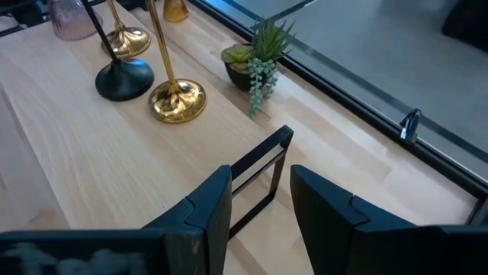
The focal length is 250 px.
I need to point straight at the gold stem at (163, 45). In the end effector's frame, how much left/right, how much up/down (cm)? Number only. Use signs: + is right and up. -8.7, 5.3
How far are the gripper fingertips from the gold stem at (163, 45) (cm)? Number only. 18.6
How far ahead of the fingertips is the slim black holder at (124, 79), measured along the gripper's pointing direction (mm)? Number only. 197
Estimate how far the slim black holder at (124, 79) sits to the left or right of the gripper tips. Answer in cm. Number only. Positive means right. -14.9
